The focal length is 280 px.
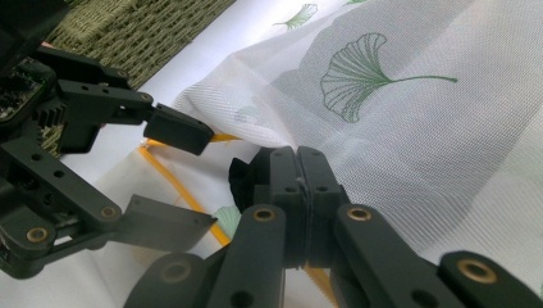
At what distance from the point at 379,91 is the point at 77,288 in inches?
11.40

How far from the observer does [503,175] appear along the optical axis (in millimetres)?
185

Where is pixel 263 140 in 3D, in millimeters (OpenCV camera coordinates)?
(-4, -7, 156)

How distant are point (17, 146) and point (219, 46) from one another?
0.250 m

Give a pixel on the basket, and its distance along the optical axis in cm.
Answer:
[140,30], 29.0 cm

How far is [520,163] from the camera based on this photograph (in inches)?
7.32

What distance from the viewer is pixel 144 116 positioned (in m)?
0.171

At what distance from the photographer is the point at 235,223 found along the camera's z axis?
211 mm

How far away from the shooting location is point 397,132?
0.702 ft

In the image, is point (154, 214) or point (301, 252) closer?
point (301, 252)

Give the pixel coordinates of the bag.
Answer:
(415, 128)

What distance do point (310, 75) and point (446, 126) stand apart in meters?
0.112

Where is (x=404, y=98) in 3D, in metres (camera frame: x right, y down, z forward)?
(0.108, -0.045, 0.226)

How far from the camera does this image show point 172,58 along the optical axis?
0.330 meters

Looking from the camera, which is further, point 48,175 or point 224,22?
point 224,22

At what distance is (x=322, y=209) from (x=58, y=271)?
25.5 cm

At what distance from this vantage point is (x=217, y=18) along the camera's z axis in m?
0.350

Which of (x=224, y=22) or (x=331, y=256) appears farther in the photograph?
(x=224, y=22)

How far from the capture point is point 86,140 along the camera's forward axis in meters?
0.160
